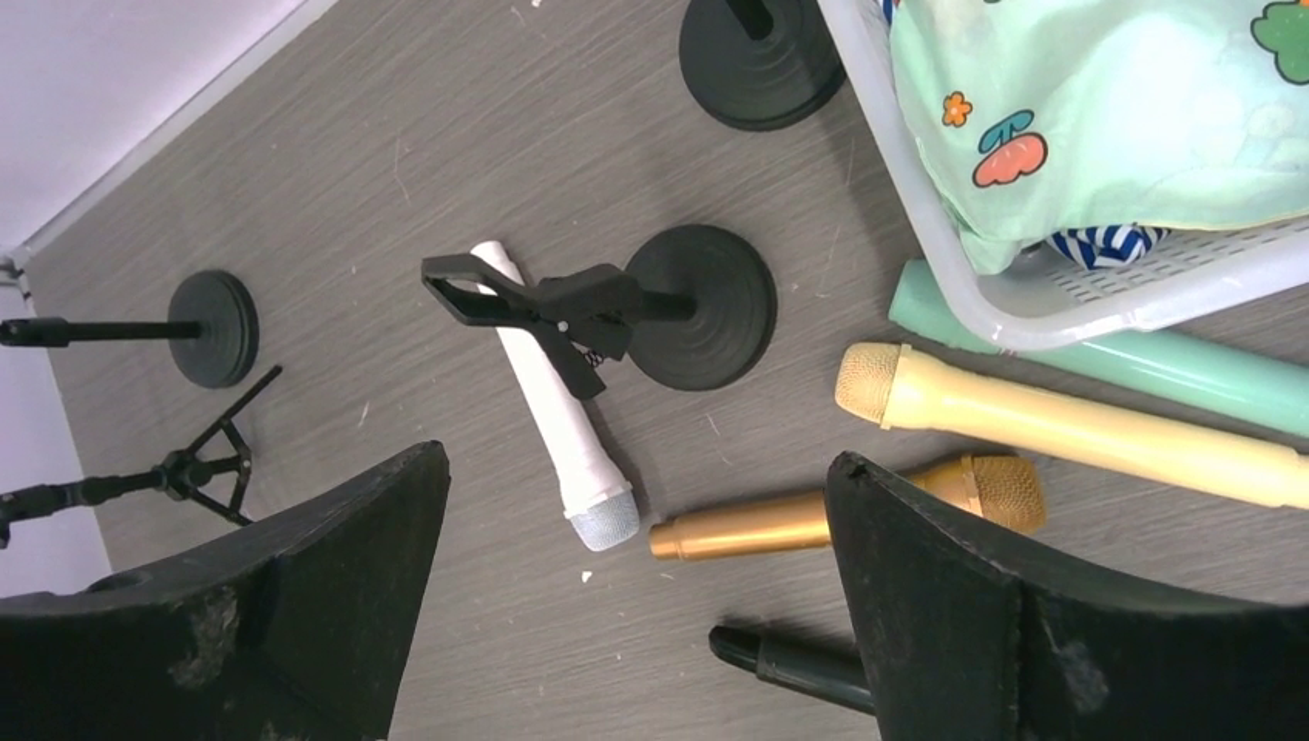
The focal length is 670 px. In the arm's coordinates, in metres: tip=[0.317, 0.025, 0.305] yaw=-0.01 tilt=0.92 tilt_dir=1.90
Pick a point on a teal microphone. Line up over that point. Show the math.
Teal microphone: pixel (1229, 382)
Spot straight below the gripper: (827, 394)
Offset right in the image ≈ 0.193 m
Offset up in the image ≈ 0.010 m
Image right, in the arm's axes = (cos(yaw), sin(yaw)) = (cos(-0.01), sin(-0.01)) = (1.000, -0.010)
Image up, in the arm's axes = (-sin(yaw), cos(yaw)) = (0.010, 1.000)
Move = offset right × image right + offset up × image up = 0.193 × (1.000, -0.010) + 0.010 × (0.010, 1.000) = (0.193, 0.008) m
New position = tip + move = (0.317, 0.025) + (0.193, 0.008) = (0.510, 0.033) m
Length of the move = √(0.193² + 0.008²) = 0.193 m
Lined up before moving (within 0.02 m)? 0.193 ≥ 0.02, so no
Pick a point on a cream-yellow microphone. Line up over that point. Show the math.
Cream-yellow microphone: pixel (902, 389)
Spot straight below the gripper: (827, 394)
Offset right in the image ≈ 0.046 m
Offset up in the image ≈ 0.005 m
Image right, in the arm's axes = (cos(yaw), sin(yaw)) = (cos(-0.01), sin(-0.01)) = (1.000, -0.010)
Image up, in the arm's axes = (-sin(yaw), cos(yaw)) = (0.010, 1.000)
Move = offset right × image right + offset up × image up = 0.046 × (1.000, -0.010) + 0.005 × (0.010, 1.000) = (0.046, 0.005) m
New position = tip + move = (0.317, 0.025) + (0.046, 0.005) = (0.363, 0.030) m
Length of the move = √(0.046² + 0.005²) = 0.046 m
Lined up before moving (within 0.02 m)? 0.046 ≥ 0.02, so no
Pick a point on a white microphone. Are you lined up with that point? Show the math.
White microphone: pixel (602, 516)
Spot straight below the gripper: (827, 394)
Offset right in the image ≈ -0.137 m
Offset up in the image ≈ -0.080 m
Image right, in the arm's axes = (cos(yaw), sin(yaw)) = (cos(-0.01), sin(-0.01)) = (1.000, -0.010)
Image up, in the arm's axes = (-sin(yaw), cos(yaw)) = (0.010, 1.000)
Move = offset right × image right + offset up × image up = -0.137 × (1.000, -0.010) + (-0.080) × (0.010, 1.000) = (-0.138, -0.079) m
New position = tip + move = (0.317, 0.025) + (-0.138, -0.079) = (0.179, -0.054) m
Length of the move = √((-0.138)² + (-0.079)²) = 0.159 m
Lined up (within 0.02 m)? 0.159 ≥ 0.02, so no
